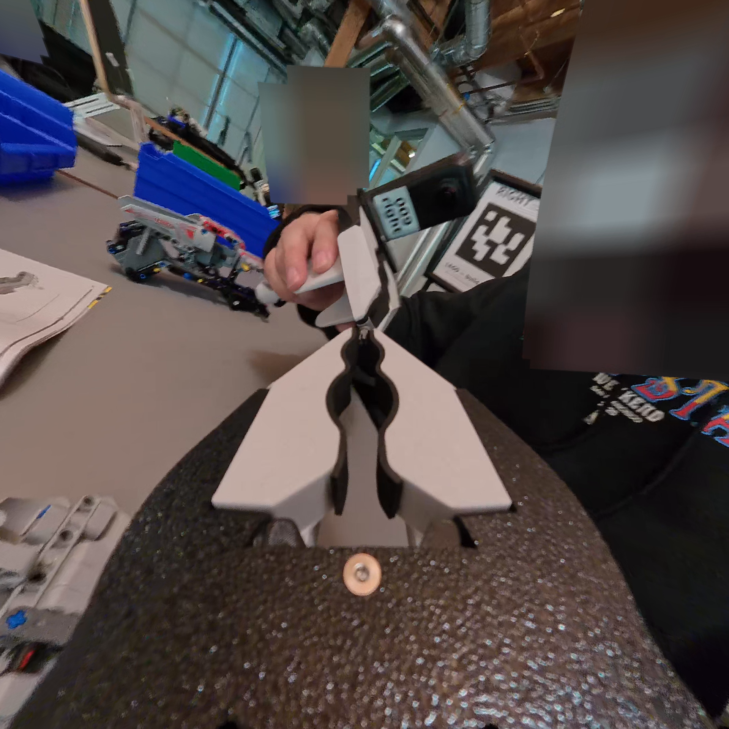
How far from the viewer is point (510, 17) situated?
9.165 feet

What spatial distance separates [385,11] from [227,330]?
3.971 metres

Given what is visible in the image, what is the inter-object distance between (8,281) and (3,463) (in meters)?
0.186

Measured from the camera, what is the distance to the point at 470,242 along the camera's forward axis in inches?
32.81

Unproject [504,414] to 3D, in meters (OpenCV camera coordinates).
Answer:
(0.153, 0.054, 0.335)

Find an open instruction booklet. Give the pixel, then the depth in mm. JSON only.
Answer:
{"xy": [35, 307], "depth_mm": 232}

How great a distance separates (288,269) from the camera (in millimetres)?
203

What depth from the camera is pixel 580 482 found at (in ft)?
0.895

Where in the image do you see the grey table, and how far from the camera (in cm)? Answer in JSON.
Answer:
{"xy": [138, 374], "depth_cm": 23.1}

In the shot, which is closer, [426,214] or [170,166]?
[426,214]

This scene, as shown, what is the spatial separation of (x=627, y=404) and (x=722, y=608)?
0.147 metres

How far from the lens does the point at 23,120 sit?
17.23 inches

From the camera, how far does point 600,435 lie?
28.1cm

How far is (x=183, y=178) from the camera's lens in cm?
57.5

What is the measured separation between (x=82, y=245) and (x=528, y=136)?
13.855 feet

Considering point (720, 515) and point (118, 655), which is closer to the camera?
point (118, 655)

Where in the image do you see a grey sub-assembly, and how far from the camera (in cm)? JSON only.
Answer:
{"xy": [43, 560], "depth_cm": 11.5}

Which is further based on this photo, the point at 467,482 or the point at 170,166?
the point at 170,166

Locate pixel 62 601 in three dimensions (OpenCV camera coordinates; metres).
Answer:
(-0.104, 0.082, 0.106)

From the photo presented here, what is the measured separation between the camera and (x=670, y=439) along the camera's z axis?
251mm
